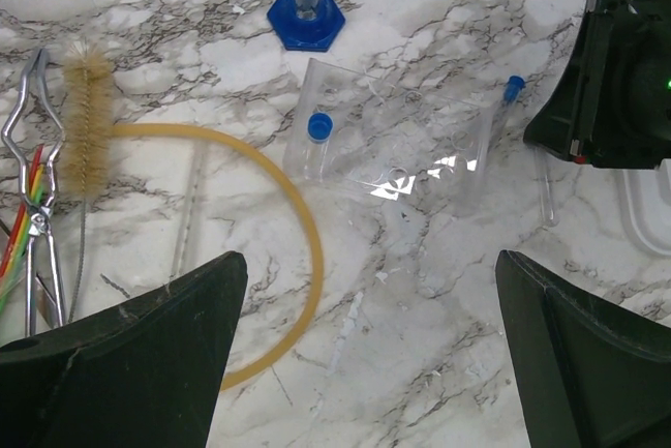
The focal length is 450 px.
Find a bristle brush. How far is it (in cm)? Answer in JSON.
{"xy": [88, 69], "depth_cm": 27.4}
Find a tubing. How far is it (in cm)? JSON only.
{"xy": [124, 129], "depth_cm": 29.5}
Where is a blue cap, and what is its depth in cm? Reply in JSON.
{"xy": [517, 83], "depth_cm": 35.3}
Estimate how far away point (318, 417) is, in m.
0.29
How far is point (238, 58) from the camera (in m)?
0.32
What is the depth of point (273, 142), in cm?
31.7
